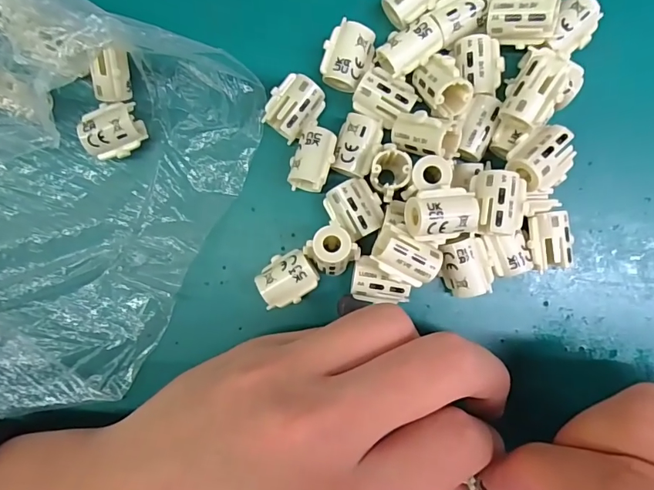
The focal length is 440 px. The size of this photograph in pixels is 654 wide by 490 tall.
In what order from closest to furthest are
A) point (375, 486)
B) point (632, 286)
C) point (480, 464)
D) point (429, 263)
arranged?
1. point (375, 486)
2. point (480, 464)
3. point (429, 263)
4. point (632, 286)

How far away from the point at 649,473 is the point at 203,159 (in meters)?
0.17

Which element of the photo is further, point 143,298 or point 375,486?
point 143,298

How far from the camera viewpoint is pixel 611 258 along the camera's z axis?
0.581ft

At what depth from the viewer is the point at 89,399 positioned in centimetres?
17.8

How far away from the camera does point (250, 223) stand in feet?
0.59

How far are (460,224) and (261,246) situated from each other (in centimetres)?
7.7

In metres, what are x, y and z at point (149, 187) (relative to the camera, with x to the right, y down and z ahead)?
(-0.071, -0.023, 0.176)

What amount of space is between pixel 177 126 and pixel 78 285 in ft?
0.25

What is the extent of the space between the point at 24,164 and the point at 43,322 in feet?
0.21

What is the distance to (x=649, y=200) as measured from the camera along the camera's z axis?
0.18m

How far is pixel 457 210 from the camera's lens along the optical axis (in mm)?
151

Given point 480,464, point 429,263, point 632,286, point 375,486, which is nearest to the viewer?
point 375,486

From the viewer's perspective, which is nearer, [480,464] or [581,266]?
[480,464]

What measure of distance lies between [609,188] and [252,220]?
0.14 meters

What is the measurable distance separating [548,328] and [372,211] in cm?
8.6

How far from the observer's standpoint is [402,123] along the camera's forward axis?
0.533 ft

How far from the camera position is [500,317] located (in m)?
0.18

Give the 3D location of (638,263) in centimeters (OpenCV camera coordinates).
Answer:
(12.1, 0.7, 17.7)

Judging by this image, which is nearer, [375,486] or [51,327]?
[375,486]

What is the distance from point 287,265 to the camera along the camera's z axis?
0.549 ft

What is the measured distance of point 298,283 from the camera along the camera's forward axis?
0.17 meters

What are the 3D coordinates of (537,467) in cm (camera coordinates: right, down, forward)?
(6.2, 6.5, 13.2)
